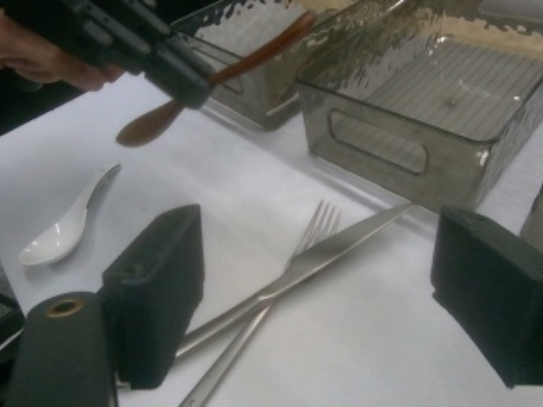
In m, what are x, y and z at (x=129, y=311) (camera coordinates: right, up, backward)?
(-0.026, -0.020, -0.068)

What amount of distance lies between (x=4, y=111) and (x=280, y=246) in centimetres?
128.6

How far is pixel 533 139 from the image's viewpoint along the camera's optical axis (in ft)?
0.977

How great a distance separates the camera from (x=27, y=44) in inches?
8.34

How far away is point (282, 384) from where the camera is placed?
214 millimetres

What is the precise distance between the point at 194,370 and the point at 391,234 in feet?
0.531

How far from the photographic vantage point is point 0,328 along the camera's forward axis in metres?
0.415

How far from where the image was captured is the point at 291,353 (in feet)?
0.736

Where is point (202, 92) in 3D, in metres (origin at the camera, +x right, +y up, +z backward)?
(-0.044, 0.071, -0.238)

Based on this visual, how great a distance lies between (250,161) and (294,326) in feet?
0.549

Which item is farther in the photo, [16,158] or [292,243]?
[16,158]

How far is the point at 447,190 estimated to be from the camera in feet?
0.808

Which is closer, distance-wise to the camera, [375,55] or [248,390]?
[248,390]

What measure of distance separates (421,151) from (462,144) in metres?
0.062

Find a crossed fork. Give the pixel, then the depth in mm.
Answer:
(311, 233), 281 mm

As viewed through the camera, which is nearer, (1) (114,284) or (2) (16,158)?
(1) (114,284)

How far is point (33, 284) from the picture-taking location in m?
0.302

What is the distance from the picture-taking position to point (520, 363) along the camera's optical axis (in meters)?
0.070
